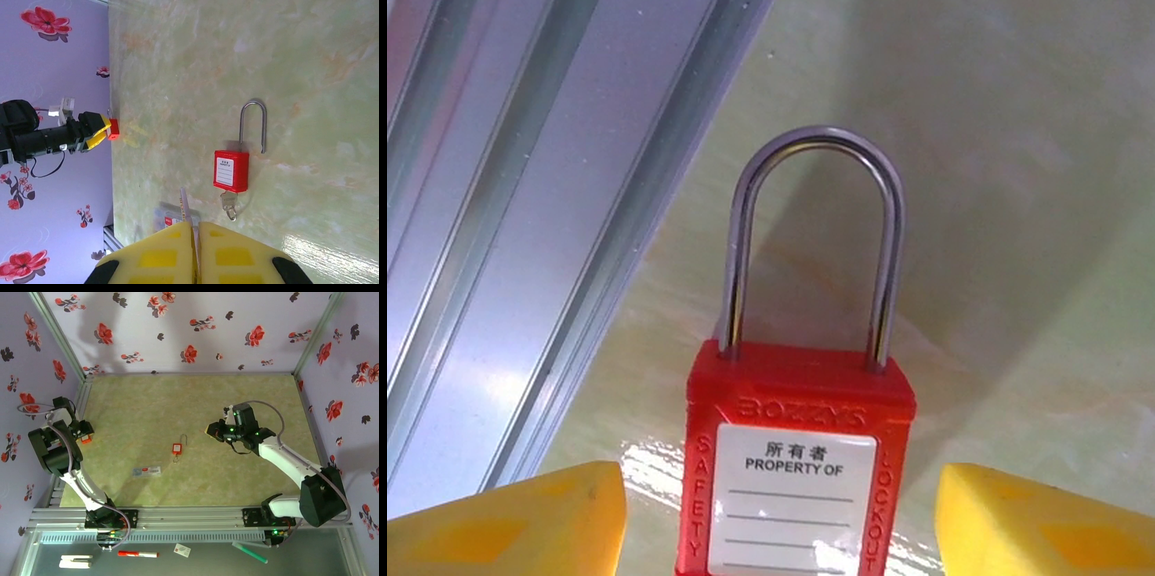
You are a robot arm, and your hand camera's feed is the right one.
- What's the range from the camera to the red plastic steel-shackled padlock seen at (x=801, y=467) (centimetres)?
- Estimated at 9.2 centimetres.
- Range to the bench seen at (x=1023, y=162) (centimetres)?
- Roughly 10.1 centimetres from the viewpoint.
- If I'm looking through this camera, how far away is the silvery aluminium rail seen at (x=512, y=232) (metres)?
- Close to 0.119 metres.
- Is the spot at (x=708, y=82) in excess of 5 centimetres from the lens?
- Yes.
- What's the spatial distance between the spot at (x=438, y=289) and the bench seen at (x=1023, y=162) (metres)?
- approx 0.129 metres
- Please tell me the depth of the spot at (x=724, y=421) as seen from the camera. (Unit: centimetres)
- It's about 9.0 centimetres away.
